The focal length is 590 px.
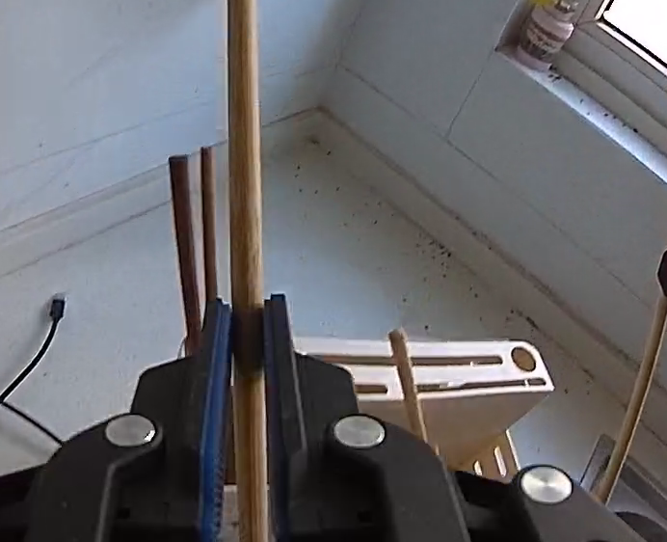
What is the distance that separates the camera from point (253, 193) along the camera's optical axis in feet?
0.402

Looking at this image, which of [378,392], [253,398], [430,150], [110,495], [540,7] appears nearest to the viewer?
[110,495]

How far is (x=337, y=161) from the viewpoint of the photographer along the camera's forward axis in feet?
2.229

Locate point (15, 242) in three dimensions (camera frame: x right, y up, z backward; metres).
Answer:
(-0.244, 0.016, -0.412)

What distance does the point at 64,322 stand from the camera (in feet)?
1.376

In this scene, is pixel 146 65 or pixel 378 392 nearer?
pixel 378 392

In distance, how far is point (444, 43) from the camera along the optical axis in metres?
0.555

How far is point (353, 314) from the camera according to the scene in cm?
53.8

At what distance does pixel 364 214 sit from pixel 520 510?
0.573 m

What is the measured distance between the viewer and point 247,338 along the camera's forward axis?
4.73 inches

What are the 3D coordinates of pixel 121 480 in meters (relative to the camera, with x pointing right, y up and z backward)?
(-0.027, -0.029, -0.071)

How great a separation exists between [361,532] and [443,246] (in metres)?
0.591

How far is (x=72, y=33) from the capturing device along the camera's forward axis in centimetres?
32.4

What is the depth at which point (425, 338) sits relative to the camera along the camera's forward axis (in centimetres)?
54.9

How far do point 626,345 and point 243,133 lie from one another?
1.906ft

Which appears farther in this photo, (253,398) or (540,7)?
(540,7)

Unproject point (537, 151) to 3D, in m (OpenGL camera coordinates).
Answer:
(0.203, 0.110, -0.552)

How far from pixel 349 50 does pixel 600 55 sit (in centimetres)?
27.5

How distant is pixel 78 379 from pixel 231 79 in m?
0.343

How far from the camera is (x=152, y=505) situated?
71 mm

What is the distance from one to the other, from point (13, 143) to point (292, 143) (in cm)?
36.1

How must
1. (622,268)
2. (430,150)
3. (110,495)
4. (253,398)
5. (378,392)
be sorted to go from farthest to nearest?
(430,150), (622,268), (378,392), (253,398), (110,495)

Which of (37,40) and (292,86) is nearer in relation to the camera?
(37,40)
